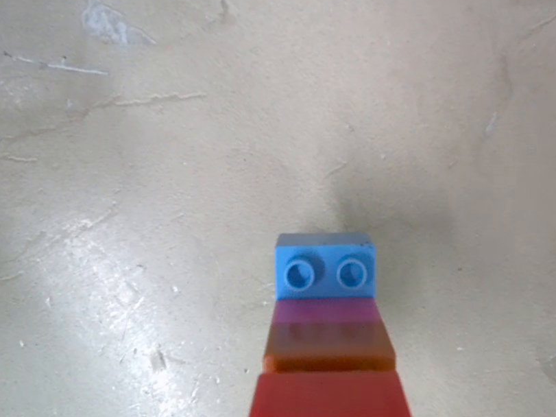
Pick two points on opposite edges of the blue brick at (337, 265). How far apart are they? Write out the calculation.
Actual size ~ 3.2 cm
Edge pixels: (275, 266), (375, 265)
Size in the image = sqrt((375 - 275)**2 + (266 - 265)**2) = 100 px
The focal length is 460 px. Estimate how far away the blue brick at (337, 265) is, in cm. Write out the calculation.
Distance = focal length * actual size / size in the image = 460 * 3.2 / 100 = 14.7 cm
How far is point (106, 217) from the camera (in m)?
0.197
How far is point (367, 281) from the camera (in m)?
0.147
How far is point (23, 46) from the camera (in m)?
0.185
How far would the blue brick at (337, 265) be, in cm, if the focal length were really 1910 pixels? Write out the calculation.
Distance = focal length * actual size / size in the image = 1910 * 3.2 / 100 = 61.1 cm
